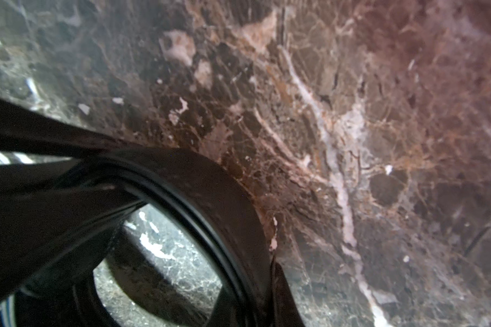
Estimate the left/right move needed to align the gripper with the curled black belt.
left by 5.9 cm
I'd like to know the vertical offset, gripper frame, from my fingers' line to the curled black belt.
up by 4.8 cm
